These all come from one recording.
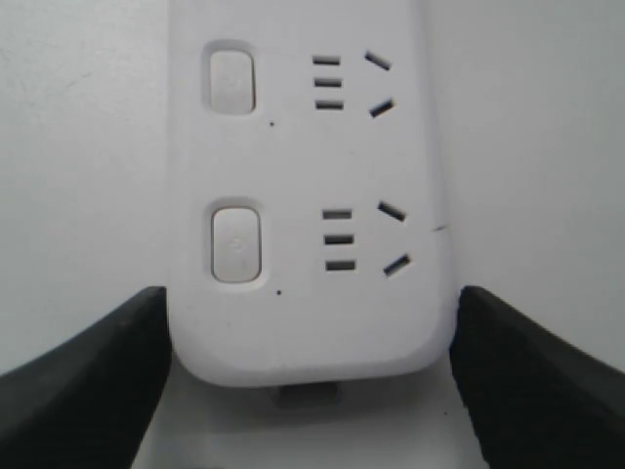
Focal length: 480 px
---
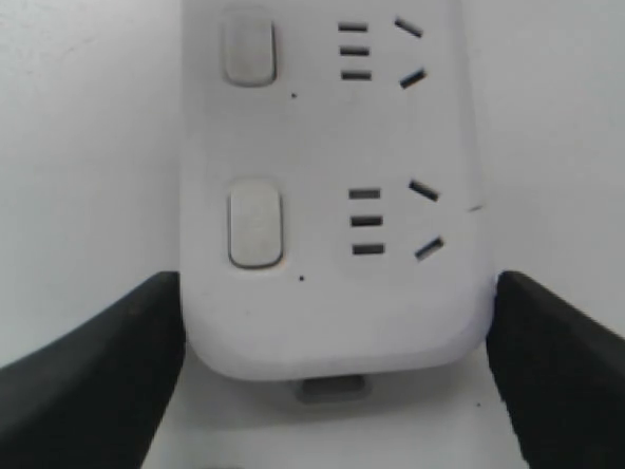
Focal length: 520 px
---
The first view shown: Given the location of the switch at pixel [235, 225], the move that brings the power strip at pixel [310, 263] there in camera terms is 18 mm to the left, 9 mm up and 0 mm forward.
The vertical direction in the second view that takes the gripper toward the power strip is up.
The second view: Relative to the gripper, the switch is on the left.
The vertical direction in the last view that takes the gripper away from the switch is down.
